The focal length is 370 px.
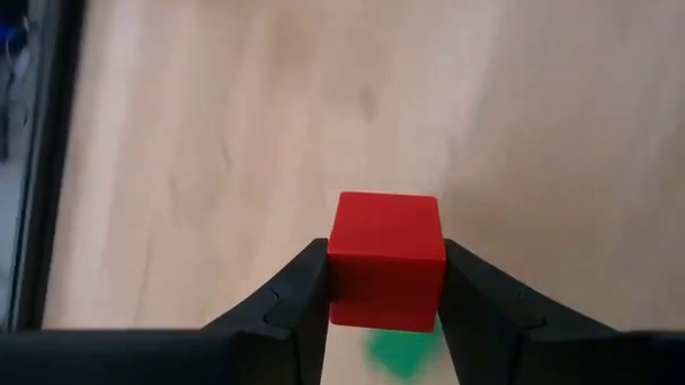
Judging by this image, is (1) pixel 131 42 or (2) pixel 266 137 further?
(1) pixel 131 42

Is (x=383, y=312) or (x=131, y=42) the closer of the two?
(x=383, y=312)

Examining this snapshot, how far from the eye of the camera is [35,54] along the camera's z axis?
0.280 meters

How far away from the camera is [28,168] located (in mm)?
294

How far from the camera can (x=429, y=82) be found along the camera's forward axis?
6.96 inches

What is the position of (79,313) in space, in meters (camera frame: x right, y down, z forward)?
(-0.224, 0.103, 0.308)

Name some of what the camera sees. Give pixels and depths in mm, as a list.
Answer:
- red cube (385, 260): 89 mm

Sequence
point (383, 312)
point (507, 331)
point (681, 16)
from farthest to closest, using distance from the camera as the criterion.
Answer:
point (681, 16) → point (383, 312) → point (507, 331)

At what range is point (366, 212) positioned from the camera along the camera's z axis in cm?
10.4

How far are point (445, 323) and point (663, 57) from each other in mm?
138

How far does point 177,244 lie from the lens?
25.4 cm

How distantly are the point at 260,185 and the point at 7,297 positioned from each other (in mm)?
279

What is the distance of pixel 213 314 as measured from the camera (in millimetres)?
243

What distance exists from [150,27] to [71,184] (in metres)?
0.149

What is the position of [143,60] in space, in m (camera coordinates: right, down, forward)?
(-0.141, -0.094, 0.259)

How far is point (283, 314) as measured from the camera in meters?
0.064

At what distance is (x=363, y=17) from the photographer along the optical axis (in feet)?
0.623

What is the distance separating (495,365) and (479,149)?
120mm
